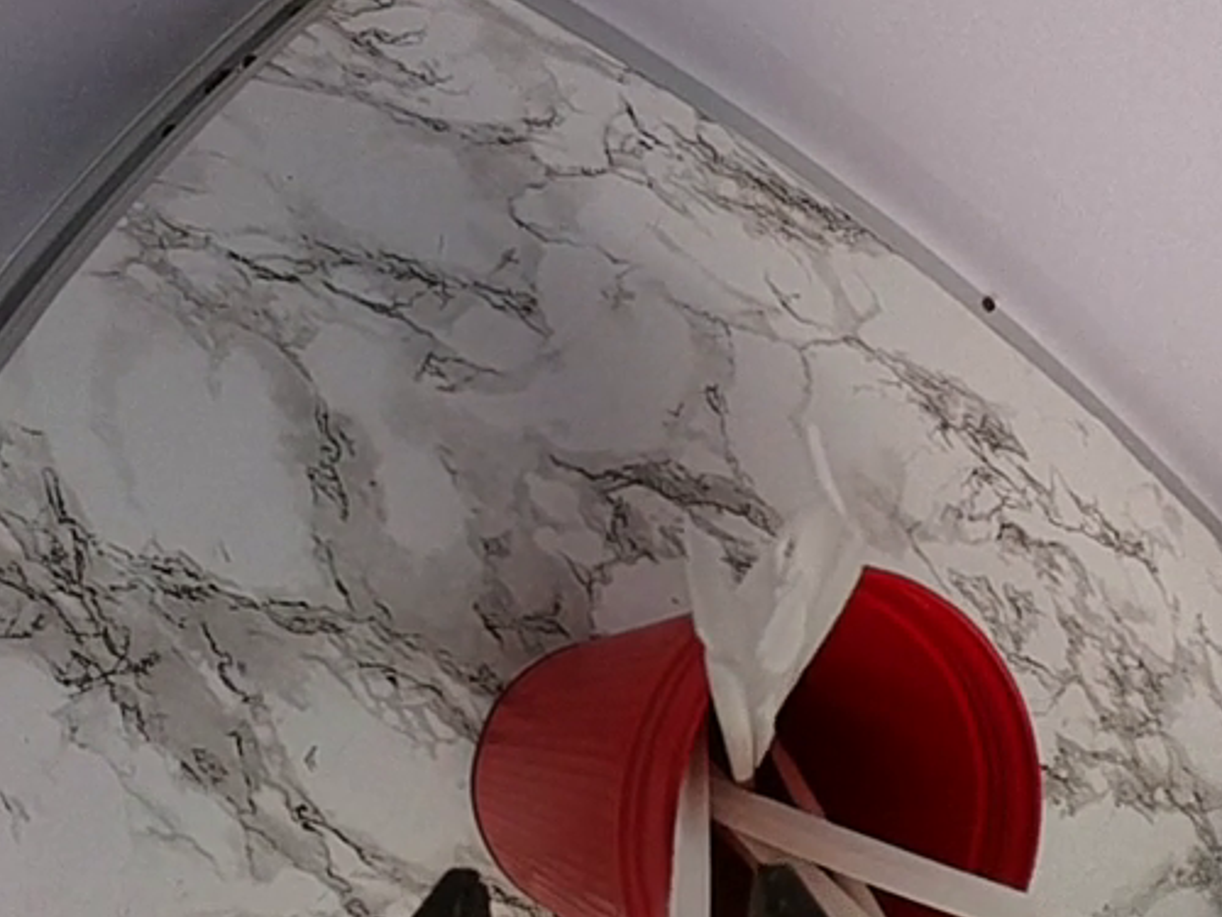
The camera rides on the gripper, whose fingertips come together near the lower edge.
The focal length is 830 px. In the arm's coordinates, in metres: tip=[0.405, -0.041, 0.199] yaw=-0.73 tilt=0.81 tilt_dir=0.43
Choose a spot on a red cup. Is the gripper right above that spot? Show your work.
Red cup: pixel (592, 781)
Going straight down, the gripper lands at: (405, 786)
Gap right in the image ≈ 0.024 m
Gap up in the image ≈ 0.011 m
Image right, in the arm's axes = (cos(yaw), sin(yaw)) = (cos(-0.73), sin(-0.73)) = (0.745, -0.667)
Image up, in the arm's axes = (-sin(yaw), cos(yaw)) = (0.667, 0.745)
Move = gap right × image right + gap up × image up = 0.024 × (0.745, -0.667) + 0.011 × (0.667, 0.745) = (0.025, -0.008) m
Target = tip + move = (0.405, -0.041) + (0.025, -0.008) = (0.430, -0.049) m
Distance to move = √(0.025² + (-0.008)²) = 0.026 m
Lined up (within 0.02 m)? 0.026 ≥ 0.02, so no
